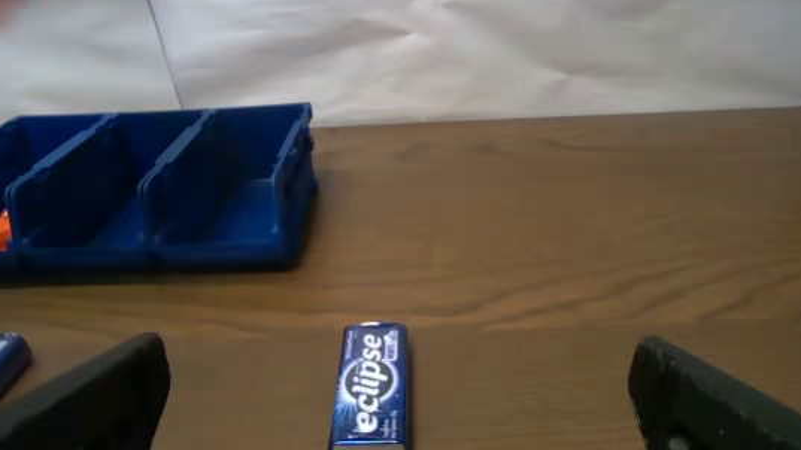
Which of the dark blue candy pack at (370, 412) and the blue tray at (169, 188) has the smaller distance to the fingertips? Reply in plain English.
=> My pick is the dark blue candy pack.
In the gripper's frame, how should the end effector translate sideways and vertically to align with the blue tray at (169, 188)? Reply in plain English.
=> The sideways and vertical offset from the gripper's axis to the blue tray at (169, 188) is 182 mm to the left and 102 mm down.
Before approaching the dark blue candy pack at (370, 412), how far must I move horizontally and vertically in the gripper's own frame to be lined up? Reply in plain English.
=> It's 18 mm to the left and 141 mm down.
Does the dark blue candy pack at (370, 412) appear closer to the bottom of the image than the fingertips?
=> Yes.
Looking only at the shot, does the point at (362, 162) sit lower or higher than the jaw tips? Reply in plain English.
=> In the shot, the point at (362, 162) appears higher than the jaw tips.
